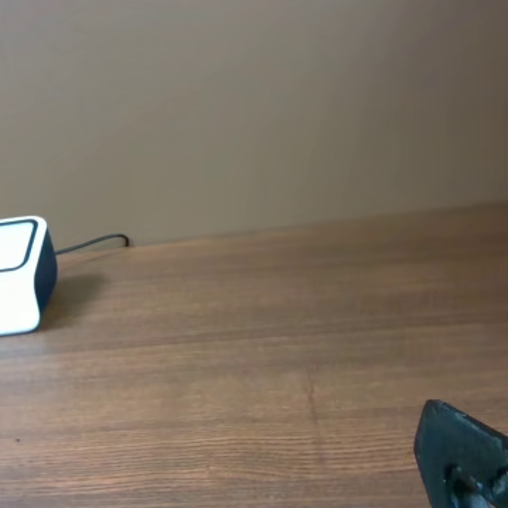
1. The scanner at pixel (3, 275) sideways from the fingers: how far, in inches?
Left by 7.8 in.
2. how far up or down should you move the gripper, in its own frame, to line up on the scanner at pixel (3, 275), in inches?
Down by 5.6 in.
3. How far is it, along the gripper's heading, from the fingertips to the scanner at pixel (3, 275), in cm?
Approx. 33.9 cm.
